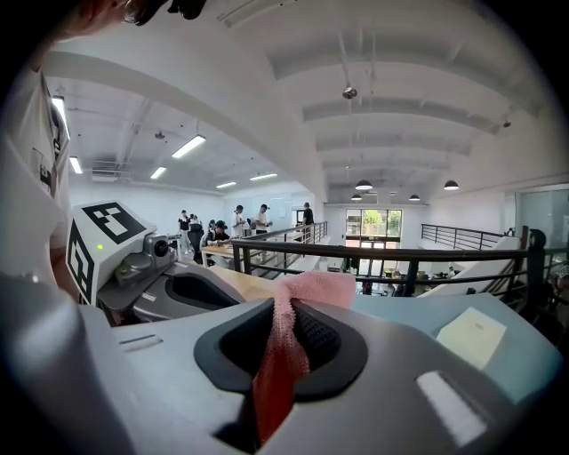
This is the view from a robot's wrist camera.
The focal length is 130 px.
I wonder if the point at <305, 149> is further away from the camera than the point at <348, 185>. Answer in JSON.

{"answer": false}

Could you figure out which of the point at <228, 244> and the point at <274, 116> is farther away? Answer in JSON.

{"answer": "point at <228, 244>"}

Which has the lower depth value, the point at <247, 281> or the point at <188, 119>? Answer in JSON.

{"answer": "point at <247, 281>"}

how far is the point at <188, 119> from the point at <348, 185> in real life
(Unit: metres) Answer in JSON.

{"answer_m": 7.09}

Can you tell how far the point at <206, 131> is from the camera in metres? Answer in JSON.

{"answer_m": 3.03}

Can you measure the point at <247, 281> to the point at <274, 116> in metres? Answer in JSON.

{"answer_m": 2.30}

